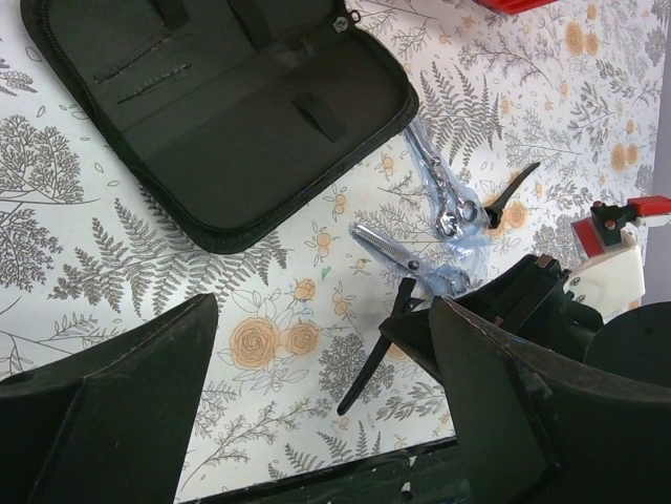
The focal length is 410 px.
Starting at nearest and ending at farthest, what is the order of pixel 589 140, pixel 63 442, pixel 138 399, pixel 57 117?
pixel 63 442 < pixel 138 399 < pixel 57 117 < pixel 589 140

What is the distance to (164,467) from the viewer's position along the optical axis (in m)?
0.104

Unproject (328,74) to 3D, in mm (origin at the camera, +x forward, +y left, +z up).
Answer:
(314, -1, 139)

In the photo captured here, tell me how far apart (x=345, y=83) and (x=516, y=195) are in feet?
0.845

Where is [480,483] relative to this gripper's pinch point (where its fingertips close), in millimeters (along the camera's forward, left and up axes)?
(-46, -40, -40)

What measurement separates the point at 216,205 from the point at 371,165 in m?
0.154

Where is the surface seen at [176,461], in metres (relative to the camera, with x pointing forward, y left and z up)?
(0.113, 0.042, -0.057)

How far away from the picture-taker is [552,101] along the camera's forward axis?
19.13 inches

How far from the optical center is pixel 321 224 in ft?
1.105

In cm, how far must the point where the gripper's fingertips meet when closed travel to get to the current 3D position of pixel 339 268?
19.9

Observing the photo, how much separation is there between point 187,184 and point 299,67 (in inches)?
5.02

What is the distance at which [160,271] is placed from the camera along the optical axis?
0.906 feet

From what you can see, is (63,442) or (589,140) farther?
(589,140)

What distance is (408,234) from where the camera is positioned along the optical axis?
1.264 ft

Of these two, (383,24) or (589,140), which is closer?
(383,24)

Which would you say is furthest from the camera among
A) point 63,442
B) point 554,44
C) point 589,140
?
point 589,140

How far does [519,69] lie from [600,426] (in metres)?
0.489

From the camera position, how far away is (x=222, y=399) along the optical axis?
0.304 metres

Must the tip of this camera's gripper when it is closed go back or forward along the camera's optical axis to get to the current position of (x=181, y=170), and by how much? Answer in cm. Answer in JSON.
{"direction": "forward", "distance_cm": 11.4}

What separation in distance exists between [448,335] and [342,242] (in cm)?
22.3

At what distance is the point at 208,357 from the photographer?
0.142 m

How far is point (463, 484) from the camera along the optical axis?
17.75 inches

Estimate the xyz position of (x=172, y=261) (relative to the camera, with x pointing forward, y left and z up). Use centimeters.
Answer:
(28.0, 10.6, -0.4)

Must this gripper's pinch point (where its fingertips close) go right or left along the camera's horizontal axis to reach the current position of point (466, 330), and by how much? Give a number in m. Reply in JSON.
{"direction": "right", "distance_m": 0.040}

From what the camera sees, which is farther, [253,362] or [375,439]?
[375,439]

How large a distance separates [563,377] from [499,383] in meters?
0.018

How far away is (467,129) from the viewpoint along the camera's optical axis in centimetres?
41.6
